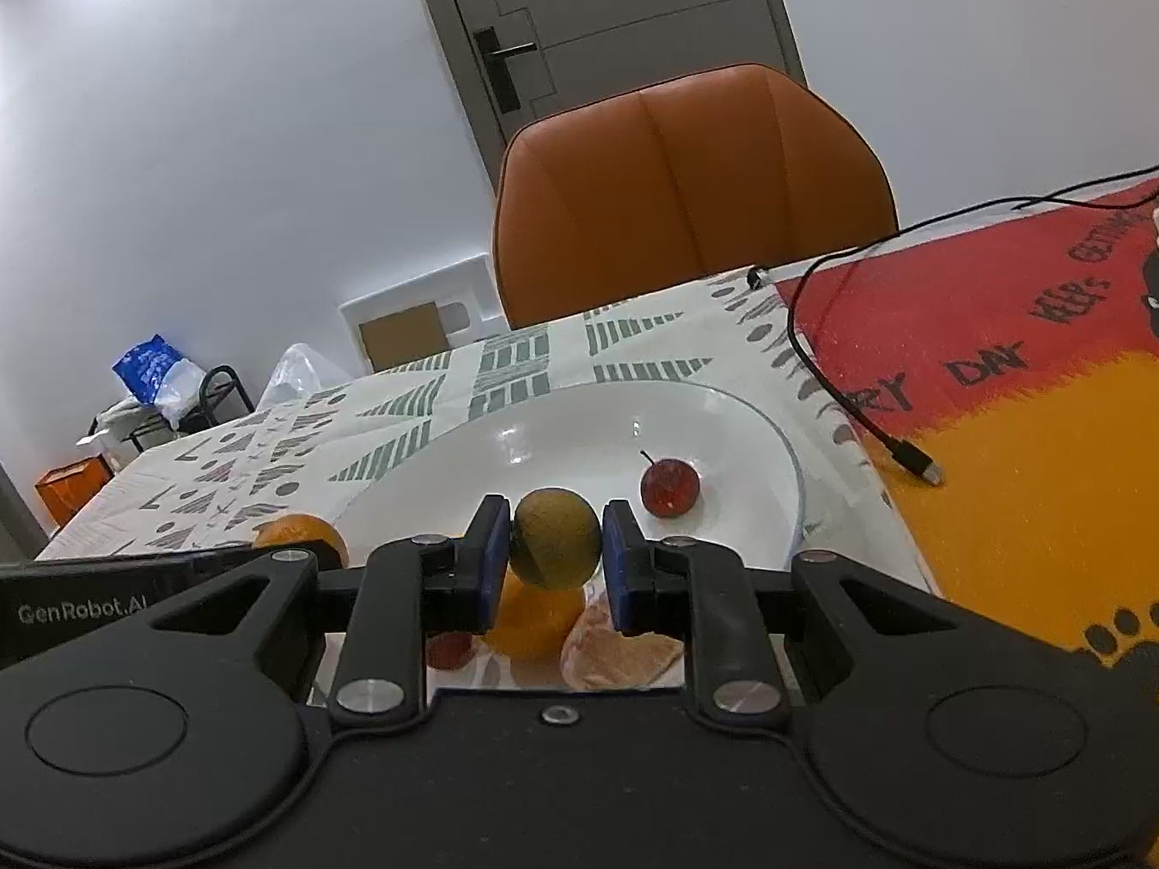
1. Can I get the width of the red fruit @ (668,483)?
1) 3.9 centimetres
2) 2.5 centimetres
2
2. Tell me the distance from the camera to the red fruit @ (668,483).
1) 12.1 centimetres
2) 26.0 centimetres
2
3. How far from the camera would you say the small brown-green round fruit @ (553,549) is?
1) 6.6 centimetres
2) 12.0 centimetres
2
